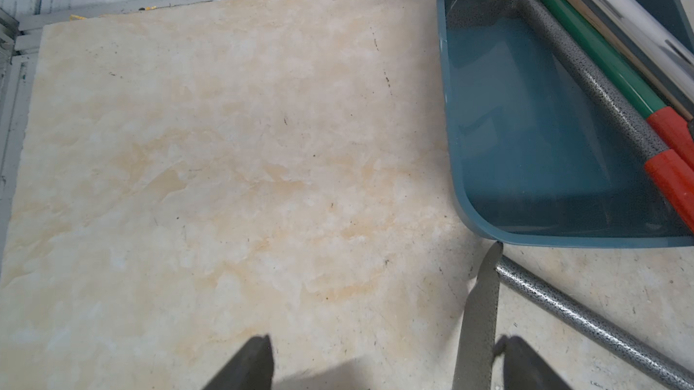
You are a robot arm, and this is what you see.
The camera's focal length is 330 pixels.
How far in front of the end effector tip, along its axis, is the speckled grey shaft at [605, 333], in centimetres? 11.9 centimetres
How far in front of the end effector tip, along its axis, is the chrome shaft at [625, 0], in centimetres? 25.0 centimetres
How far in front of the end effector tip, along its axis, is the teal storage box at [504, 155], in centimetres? 24.7 centimetres
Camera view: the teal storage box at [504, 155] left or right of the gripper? right
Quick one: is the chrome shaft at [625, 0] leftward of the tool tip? no
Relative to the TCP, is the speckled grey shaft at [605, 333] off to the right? yes
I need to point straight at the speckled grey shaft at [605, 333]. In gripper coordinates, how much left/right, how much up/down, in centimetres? right: 19.0 centimetres and down: 15.2 centimetres
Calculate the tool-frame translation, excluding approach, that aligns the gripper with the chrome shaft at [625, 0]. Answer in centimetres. right: 21.6 centimetres and up: 7.8 centimetres
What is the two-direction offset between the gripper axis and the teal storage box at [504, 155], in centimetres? right: 13.4 centimetres and down: 6.1 centimetres
